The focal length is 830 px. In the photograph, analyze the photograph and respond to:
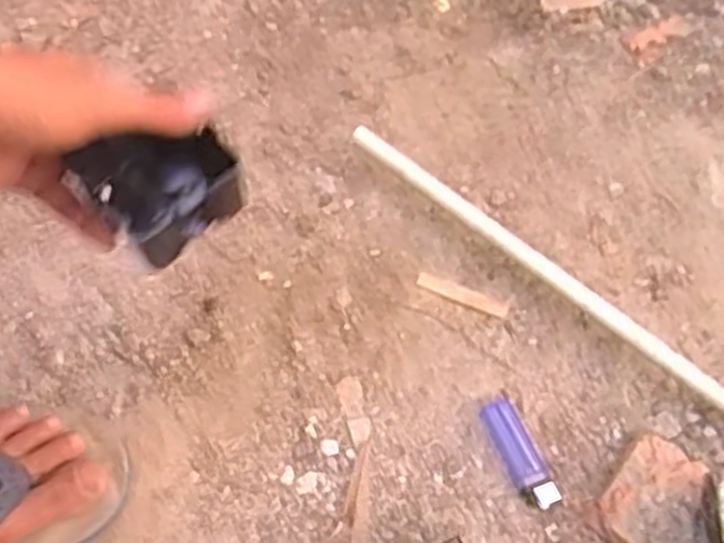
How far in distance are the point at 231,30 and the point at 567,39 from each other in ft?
1.032

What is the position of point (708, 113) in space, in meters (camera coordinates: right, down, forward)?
(0.308, -0.141, 0.755)

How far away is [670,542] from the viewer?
1.804 feet

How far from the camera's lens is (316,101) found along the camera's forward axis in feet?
2.438

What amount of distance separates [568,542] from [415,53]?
1.455 feet

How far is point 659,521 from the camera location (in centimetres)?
55.5

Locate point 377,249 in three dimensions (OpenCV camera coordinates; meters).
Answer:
(0.013, -0.018, 0.680)

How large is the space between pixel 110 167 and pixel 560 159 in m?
0.426

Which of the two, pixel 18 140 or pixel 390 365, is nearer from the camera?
pixel 18 140

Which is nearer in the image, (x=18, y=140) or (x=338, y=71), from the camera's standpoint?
(x=18, y=140)

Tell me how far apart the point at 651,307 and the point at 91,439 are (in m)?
0.436

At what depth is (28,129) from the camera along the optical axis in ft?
1.240

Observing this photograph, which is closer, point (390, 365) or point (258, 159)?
point (390, 365)

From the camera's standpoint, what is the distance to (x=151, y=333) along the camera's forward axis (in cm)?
62.7

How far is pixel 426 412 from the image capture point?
623 millimetres

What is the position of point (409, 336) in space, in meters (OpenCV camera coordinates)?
(0.037, 0.051, 0.647)

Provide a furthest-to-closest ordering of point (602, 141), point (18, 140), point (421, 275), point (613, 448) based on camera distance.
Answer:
point (602, 141) > point (421, 275) > point (613, 448) > point (18, 140)

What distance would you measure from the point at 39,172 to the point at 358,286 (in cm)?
28.9

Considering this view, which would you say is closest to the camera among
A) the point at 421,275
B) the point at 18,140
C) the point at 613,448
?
the point at 18,140

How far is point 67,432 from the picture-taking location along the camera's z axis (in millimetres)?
554

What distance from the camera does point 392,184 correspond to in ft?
2.338

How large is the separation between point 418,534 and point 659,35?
511 mm

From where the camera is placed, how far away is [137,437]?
23.27 inches
